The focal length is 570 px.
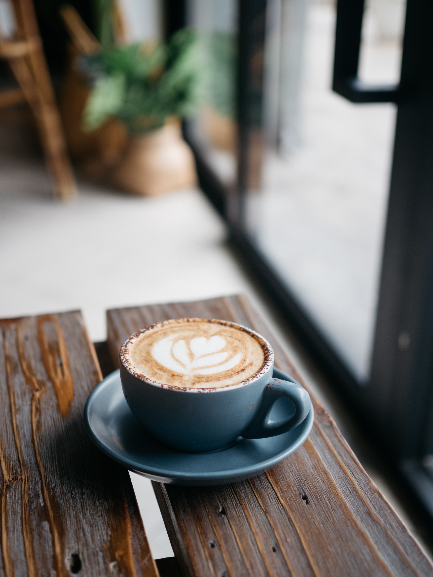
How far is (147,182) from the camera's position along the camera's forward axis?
8.41 ft

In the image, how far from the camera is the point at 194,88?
2.45 metres

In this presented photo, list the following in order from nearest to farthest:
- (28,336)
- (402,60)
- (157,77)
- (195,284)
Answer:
1. (28,336)
2. (402,60)
3. (195,284)
4. (157,77)

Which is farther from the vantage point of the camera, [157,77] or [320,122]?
[157,77]

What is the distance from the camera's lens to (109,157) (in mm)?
3012

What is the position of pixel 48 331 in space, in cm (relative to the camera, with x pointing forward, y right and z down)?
(72, -21, 5)

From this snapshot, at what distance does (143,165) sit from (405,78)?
1.76 metres

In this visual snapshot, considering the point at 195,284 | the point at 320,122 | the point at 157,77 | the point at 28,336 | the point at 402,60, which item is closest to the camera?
the point at 28,336

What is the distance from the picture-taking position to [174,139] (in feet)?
8.61

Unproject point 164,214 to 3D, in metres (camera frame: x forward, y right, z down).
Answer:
(2.42, -0.22, -0.32)

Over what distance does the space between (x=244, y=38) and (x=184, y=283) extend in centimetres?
83

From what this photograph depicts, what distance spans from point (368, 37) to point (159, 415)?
987 mm

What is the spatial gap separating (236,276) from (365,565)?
1.54 m

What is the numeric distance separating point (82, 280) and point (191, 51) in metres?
1.17

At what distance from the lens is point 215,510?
0.46 metres

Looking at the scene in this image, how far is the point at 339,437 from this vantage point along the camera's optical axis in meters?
0.55

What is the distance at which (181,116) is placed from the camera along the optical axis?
274 cm

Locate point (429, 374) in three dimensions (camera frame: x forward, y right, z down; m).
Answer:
(1.00, 0.38, 0.15)

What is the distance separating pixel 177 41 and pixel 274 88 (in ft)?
2.89

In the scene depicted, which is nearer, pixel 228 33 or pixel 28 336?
pixel 28 336

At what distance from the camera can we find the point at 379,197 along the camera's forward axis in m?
1.32

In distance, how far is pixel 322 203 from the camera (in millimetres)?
1646

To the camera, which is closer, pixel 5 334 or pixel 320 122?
pixel 5 334
